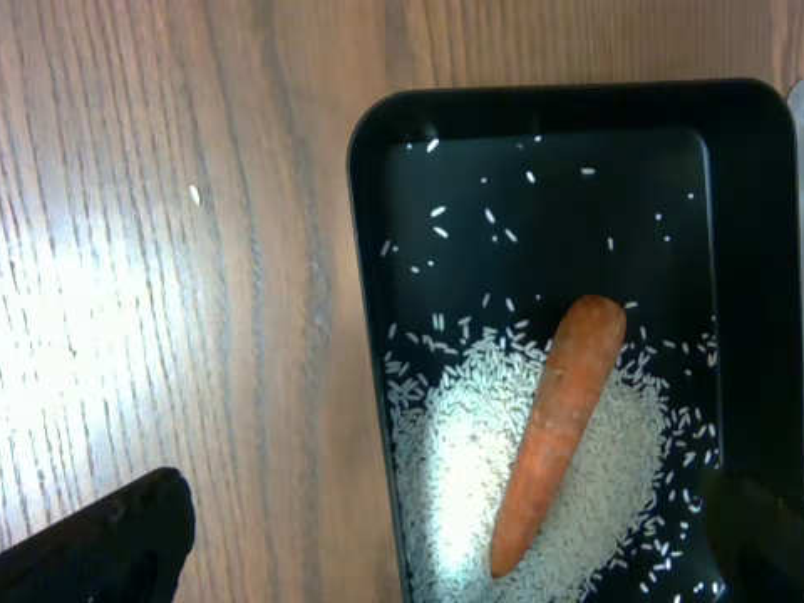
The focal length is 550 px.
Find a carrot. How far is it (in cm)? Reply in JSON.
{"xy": [590, 337], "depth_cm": 22.2}
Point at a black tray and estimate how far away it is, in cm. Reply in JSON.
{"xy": [685, 144], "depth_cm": 25.6}
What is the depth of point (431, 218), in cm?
22.8
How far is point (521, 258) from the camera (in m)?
0.240
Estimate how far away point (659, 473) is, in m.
0.270
